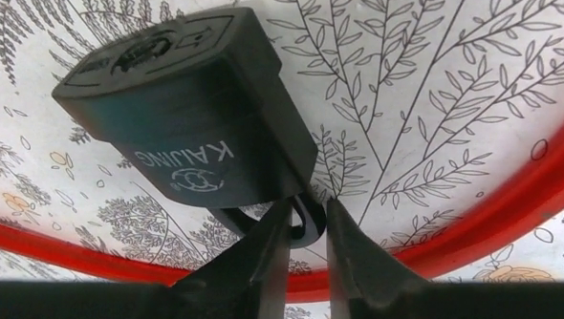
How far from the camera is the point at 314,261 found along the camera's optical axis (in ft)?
0.596

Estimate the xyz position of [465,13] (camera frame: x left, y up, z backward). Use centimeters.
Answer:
(-4.0, 3.2, -8.6)

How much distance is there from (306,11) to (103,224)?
0.165 meters

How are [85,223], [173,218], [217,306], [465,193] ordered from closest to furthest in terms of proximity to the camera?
[217,306], [465,193], [173,218], [85,223]

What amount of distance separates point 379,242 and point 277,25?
0.094 m

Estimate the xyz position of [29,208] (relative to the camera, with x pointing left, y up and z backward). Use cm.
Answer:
(13.1, -2.6, -22.5)

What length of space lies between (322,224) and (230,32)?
0.263 ft

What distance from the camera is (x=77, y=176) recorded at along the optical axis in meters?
0.186

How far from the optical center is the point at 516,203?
4.48 inches

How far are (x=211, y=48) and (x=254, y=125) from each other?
0.066 feet

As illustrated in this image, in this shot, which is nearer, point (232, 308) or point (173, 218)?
point (232, 308)

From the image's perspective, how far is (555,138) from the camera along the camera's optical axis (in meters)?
0.101

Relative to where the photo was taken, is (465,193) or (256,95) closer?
(256,95)

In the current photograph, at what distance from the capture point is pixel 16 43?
135mm

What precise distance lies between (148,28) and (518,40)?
9.4 cm

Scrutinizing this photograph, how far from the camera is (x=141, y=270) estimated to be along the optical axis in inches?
9.18

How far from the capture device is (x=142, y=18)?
0.113m

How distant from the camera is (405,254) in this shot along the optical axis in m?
0.153

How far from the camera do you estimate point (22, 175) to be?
0.654 feet

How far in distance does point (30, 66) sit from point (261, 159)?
91 millimetres

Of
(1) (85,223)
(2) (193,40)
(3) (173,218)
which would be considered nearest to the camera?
(2) (193,40)

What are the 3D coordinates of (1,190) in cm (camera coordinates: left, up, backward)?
(14.1, -1.6, -21.9)

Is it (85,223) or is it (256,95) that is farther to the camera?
(85,223)
